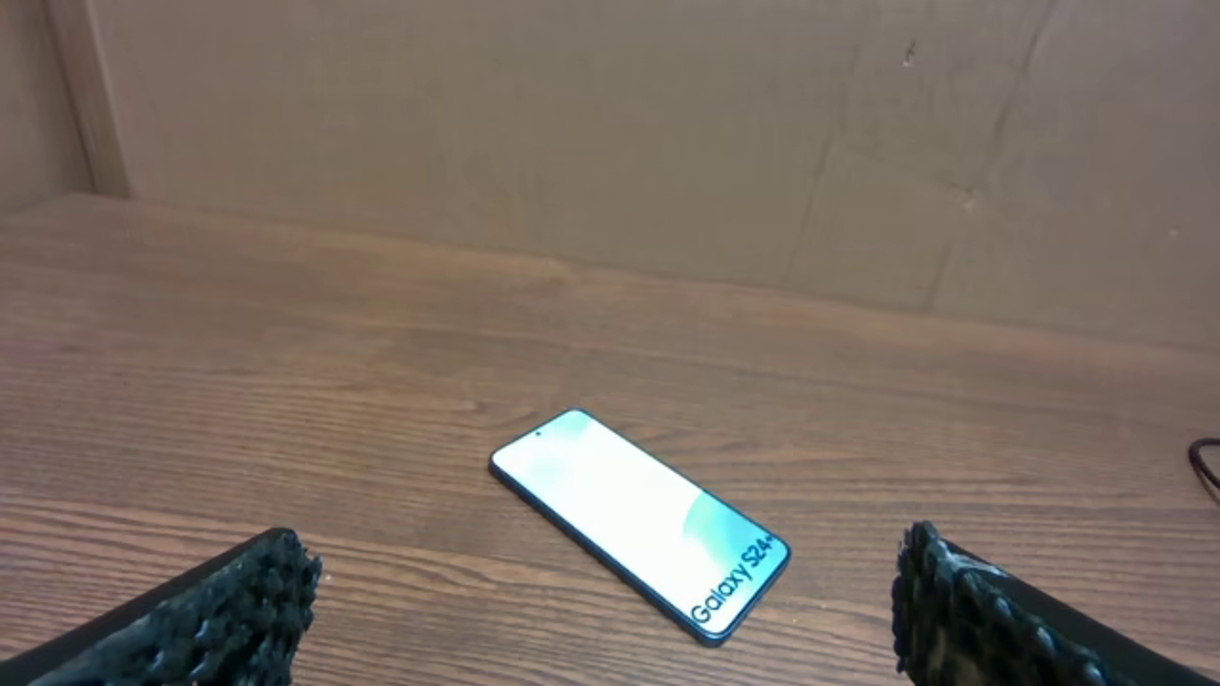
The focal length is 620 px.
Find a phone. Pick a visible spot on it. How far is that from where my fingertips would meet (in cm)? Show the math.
Where the fingertips would meet: at (605, 563), depth ~ 9.5 cm
Phone: at (700, 561), depth ~ 30.2 cm
Ahead = object depth - fingertip depth = 30.2 - 9.5 = 20.7 cm
Right of the fingertips ~ 4.4 cm
Down from the fingertips ~ 7.2 cm
Total distance = sqrt(ahead**2 + right**2 + down**2) = sqrt(20.7**2 + 4.4**2 + 7.2**2) = 22.4 cm
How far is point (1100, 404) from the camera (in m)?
0.50
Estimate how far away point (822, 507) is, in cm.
35.6
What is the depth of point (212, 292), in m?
0.49
